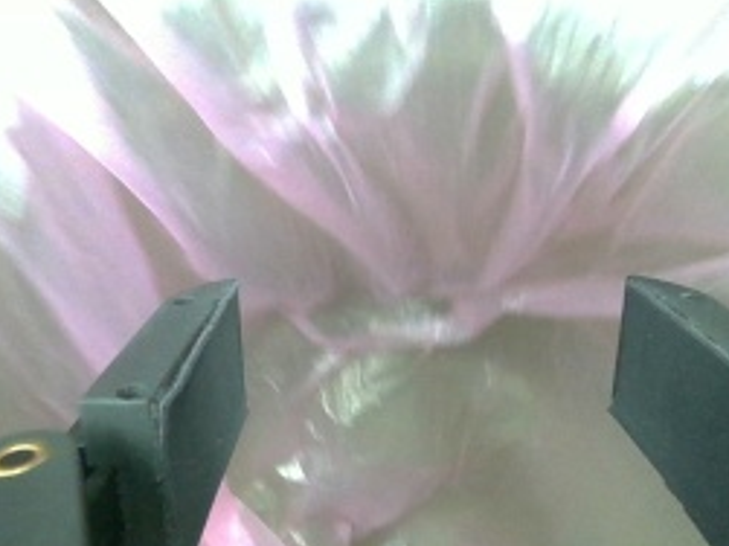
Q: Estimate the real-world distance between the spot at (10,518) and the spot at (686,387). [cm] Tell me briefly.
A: 8.0 cm
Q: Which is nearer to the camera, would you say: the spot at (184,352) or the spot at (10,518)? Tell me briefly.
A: The nearer one is the spot at (10,518).
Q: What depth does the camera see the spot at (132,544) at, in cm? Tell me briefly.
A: It's 7.1 cm away.
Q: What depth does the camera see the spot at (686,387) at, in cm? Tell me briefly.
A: 8.4 cm, roughly.
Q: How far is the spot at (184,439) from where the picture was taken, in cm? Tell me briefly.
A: About 7.5 cm.
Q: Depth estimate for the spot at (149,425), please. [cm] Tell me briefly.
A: 6.8 cm or so.
